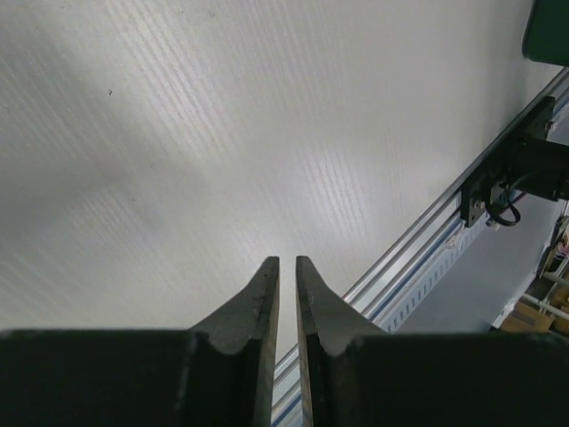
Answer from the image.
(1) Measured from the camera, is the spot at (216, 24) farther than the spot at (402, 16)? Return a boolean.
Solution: false
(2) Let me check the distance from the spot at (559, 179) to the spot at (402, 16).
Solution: ~28.0 cm
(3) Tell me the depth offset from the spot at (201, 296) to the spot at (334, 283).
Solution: ~9.1 cm
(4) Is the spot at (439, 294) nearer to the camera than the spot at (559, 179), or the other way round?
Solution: the spot at (559, 179)
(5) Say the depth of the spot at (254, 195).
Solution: ~21.8 cm
